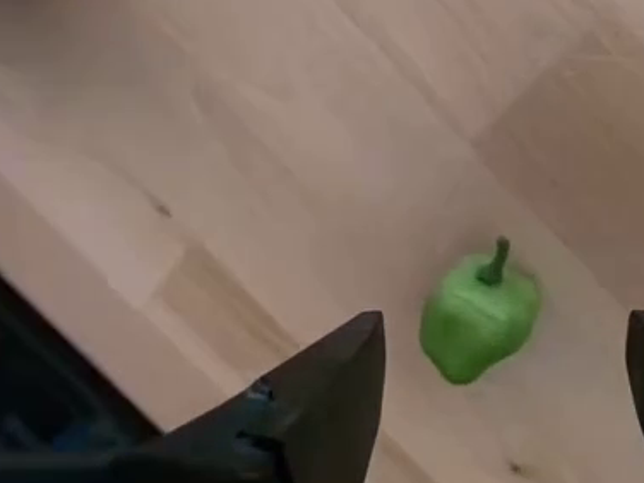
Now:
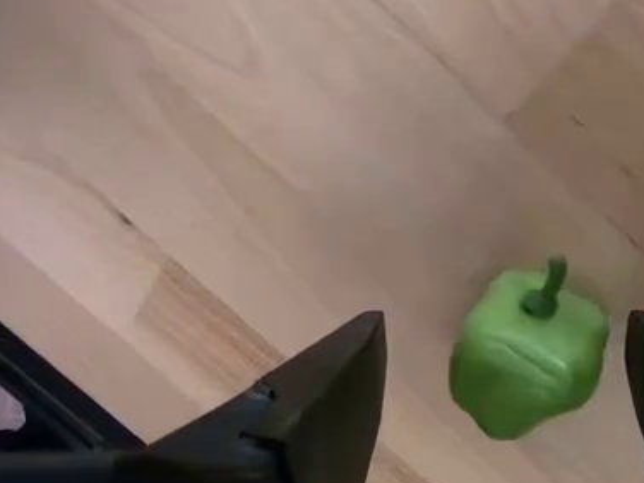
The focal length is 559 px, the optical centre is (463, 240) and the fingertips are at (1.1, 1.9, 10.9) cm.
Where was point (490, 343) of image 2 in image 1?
[452, 299]
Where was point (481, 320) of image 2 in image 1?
[445, 284]
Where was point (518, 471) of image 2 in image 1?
[464, 421]
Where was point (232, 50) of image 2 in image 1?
[271, 80]
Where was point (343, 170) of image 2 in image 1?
[346, 174]
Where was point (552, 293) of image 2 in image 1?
[499, 266]
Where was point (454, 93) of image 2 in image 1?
[436, 122]
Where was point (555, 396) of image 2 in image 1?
[499, 342]
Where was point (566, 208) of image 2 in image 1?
[511, 208]
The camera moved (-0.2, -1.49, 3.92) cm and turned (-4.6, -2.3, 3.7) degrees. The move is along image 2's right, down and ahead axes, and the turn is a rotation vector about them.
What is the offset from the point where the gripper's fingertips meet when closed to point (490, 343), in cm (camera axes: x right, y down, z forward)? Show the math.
Same point in image 1: (452, 299)
Lens distortion: small
Corrected for the turn = (452, 299) rotated by (4.6, 2.3, -3.7) degrees = (477, 254)
Parallax in y = 254 - 343 = -89 px
Pixels from centre = 254 - 240 = 14 px
Depth = (focal length * move down - pixels from centre * move ahead) / parallax = (559 * (-1.49) - 14 * 3.92) / (-89) = (-832.91 - 54.88) / (-89) = -887.79 / (-89) = 10.0 cm
Right of the camera = (x - centre x) * depth / focal length = (490 - 463) * 10.0 / 559 = 0.5 cm
Down from the camera = (y - centre y) * depth / focal length = (343 - 240) * 10.0 / 559 = 1.8 cm
From the fingertips = (right, down, depth) - fingertips = (0.5, 1.8, 10.0) - (1.1, 1.9, 10.9) = (-0.6, -0.1, -0.9) cm
Is that point where the fingertips would close? yes
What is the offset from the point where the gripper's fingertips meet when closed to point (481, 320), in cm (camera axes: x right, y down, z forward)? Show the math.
Same point in image 1: (445, 284)
Lens distortion: small
Corrected for the turn = (445, 284) rotated by (4.6, 2.3, -3.7) degrees = (469, 239)
Parallax in y = 239 - 320 = -81 px
Pixels from centre = 239 - 240 = -1 px
Depth = (focal length * move down - pixels from centre * move ahead) / parallax = (559 * (-1.49) - (-1) * 3.92) / (-81) = (-832.91 - (-3.92)) / (-81) = -828.99 / (-81) = 10.2 cm
Right of the camera = (x - centre x) * depth / focal length = (481 - 463) * 10.2 / 559 = 0.3 cm
Down from the camera = (y - centre y) * depth / focal length = (320 - 240) * 10.2 / 559 = 1.5 cm
From the fingertips = (right, down, depth) - fingertips = (0.3, 1.5, 10.2) - (1.1, 1.9, 10.9) = (-0.8, -0.4, -0.7) cm
Is that point where the fingertips would close? yes
